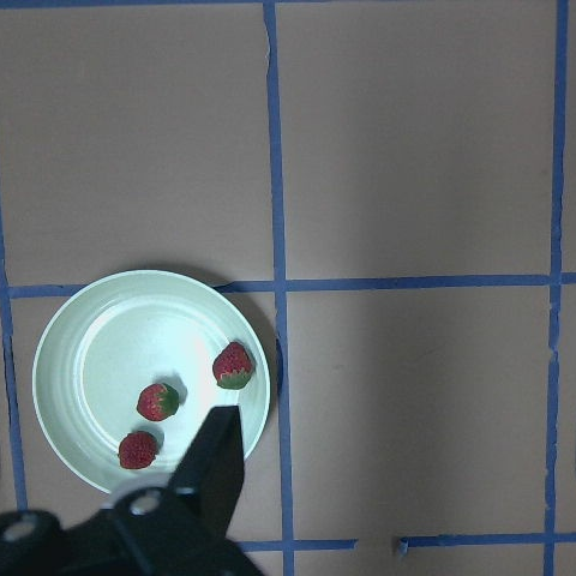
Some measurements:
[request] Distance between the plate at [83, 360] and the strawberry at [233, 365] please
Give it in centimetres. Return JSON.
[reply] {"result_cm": 13.5}
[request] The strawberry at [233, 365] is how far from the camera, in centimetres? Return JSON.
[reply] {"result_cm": 45.5}
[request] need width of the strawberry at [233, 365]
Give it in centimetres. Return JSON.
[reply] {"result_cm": 3.6}
